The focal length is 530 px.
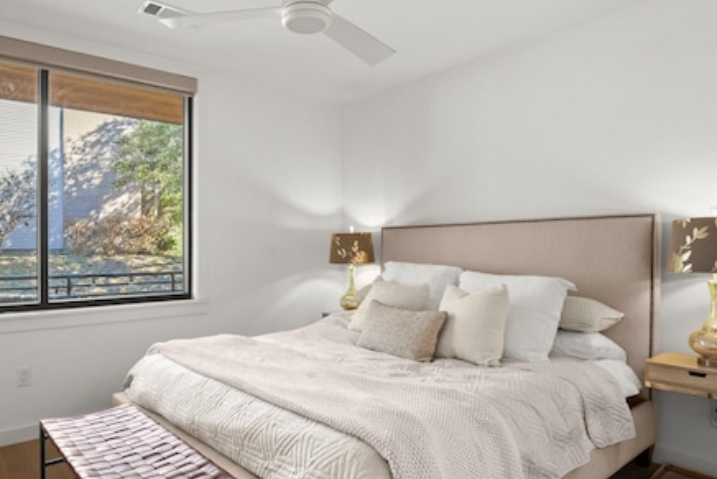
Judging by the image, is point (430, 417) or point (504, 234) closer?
point (430, 417)

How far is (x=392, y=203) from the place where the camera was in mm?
4417

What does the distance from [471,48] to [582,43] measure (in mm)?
686

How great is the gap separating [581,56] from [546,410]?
86.0 inches

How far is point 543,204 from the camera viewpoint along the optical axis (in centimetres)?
348

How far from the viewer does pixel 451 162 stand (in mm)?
3997

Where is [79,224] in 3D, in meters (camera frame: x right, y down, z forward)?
(-1.86, -0.10, 3.40)

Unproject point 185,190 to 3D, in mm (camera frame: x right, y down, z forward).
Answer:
(-1319, -374, 3919)

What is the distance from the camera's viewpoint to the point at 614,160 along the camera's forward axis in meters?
3.17

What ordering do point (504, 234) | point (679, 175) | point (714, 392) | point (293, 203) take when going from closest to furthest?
point (714, 392), point (679, 175), point (504, 234), point (293, 203)

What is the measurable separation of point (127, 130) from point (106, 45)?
0.58 m

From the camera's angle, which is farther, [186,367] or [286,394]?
[186,367]

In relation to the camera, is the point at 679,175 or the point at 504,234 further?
the point at 504,234

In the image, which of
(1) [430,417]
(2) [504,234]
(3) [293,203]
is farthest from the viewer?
(3) [293,203]

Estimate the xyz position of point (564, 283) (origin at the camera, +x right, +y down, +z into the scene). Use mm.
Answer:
(1115, 242, 2980)

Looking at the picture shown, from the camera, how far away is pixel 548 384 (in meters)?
2.30

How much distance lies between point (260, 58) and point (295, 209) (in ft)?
4.28

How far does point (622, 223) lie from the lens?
301 cm

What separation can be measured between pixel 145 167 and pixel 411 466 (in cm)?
300

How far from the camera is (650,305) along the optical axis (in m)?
2.90

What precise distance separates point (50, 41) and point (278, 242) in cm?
215

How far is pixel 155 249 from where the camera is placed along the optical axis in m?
3.78

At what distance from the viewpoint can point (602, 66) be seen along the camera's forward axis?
3.20m
